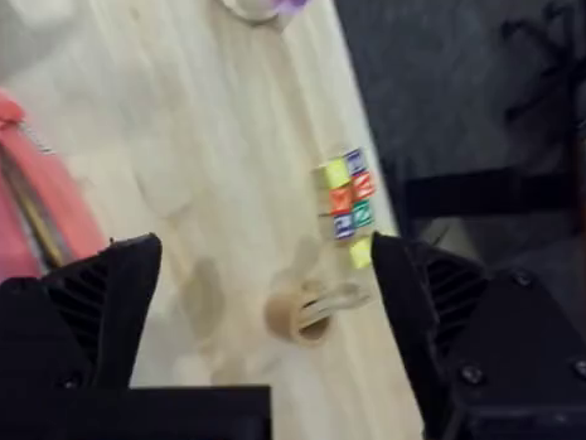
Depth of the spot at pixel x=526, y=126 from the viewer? It's about 240.1 cm away.
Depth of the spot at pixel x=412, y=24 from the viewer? It's about 196.2 cm away.
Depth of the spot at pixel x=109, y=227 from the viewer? It's about 43.9 cm away.
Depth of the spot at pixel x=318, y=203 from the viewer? It's about 57.5 cm away.
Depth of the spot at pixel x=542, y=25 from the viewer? It's about 246.7 cm away.
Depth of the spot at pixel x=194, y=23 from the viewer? It's about 49.3 cm away.
